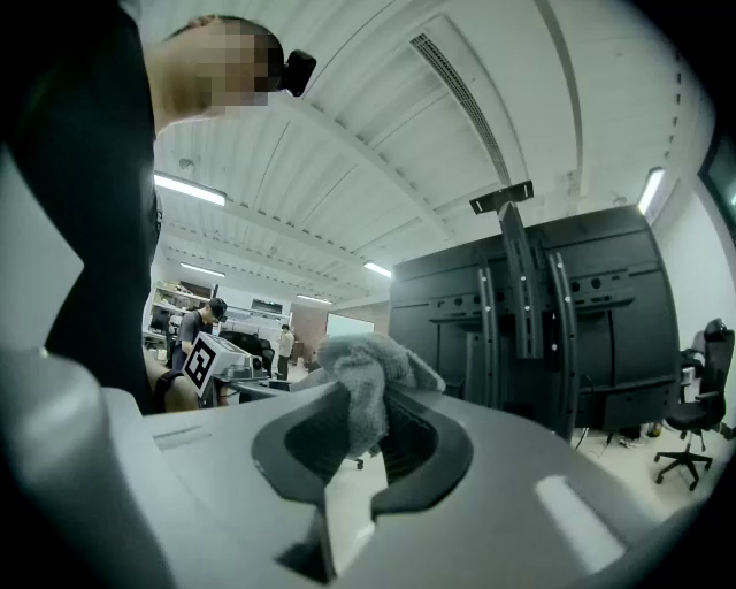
Where along the depth axis is the point at [330, 330], counting from the camera, in centimeters? 273.6 centimetres
in the picture how much farther away the point at [311, 219] is than the point at [428, 180]
In centimeters, please. 77.4 centimetres
closest to cam between the point at [408, 327] and the point at [489, 336]? the point at [489, 336]
